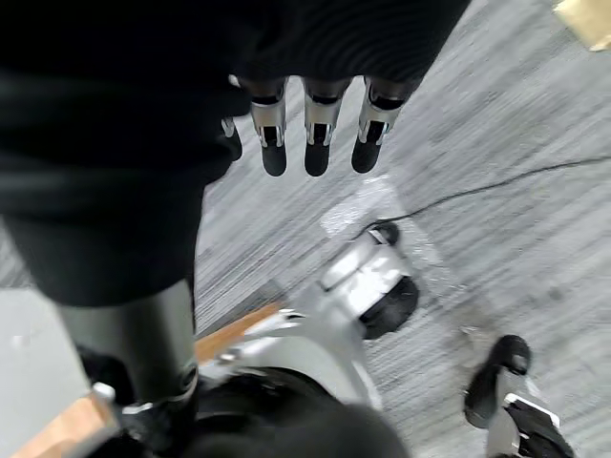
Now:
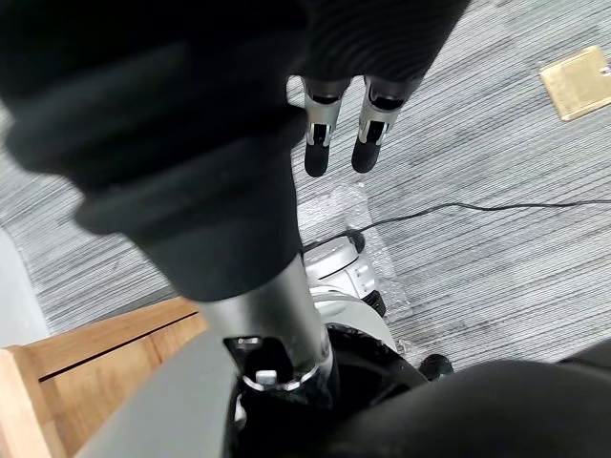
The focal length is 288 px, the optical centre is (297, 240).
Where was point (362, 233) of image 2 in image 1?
[396, 224]
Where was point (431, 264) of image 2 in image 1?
[479, 241]
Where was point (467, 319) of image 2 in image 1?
[534, 291]
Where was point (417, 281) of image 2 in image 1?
[468, 262]
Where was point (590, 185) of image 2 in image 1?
out of view
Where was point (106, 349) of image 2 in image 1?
hidden
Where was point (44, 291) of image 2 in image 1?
hidden
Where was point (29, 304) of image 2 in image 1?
hidden
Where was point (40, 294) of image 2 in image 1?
hidden
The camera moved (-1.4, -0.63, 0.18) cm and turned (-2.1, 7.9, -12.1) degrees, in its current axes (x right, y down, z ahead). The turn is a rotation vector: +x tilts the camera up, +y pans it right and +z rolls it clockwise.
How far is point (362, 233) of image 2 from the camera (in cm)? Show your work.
Same point in image 1: (396, 224)
Lens distortion: small
Without the rotation = (396, 224) rotated by (2.1, -7.9, 12.1) degrees = (356, 231)
Disparity in x = 356 - 362 = -6 px, too small to triangulate
Depth ≈ 73.6 cm
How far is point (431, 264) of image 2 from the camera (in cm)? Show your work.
Same point in image 1: (479, 241)
Lens distortion: small
Without the rotation = (479, 241) rotated by (2.1, -7.9, 12.1) degrees = (425, 262)
Disparity in x = 425 - 431 = -6 px, too small to triangulate
Depth ≈ 71.0 cm
